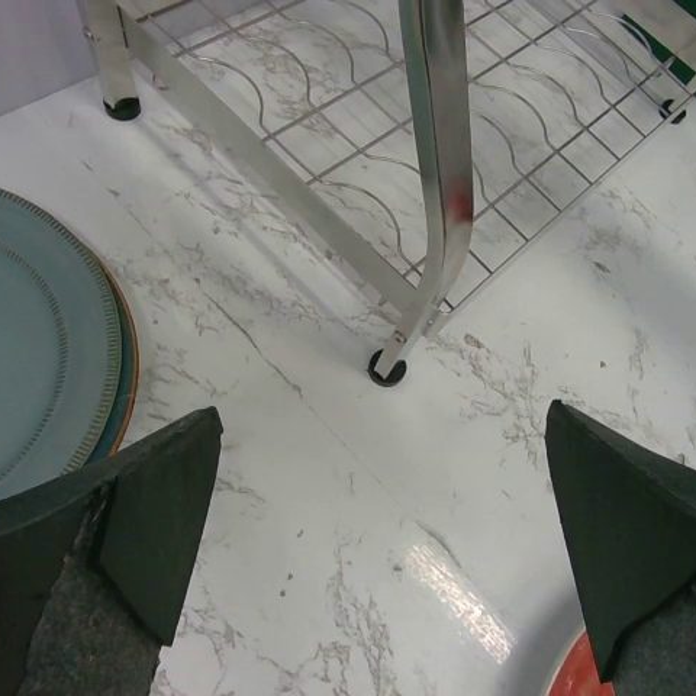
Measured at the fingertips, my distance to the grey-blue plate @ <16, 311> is 24.9 centimeters.
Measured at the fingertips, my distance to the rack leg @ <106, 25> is 33.0 centimeters.
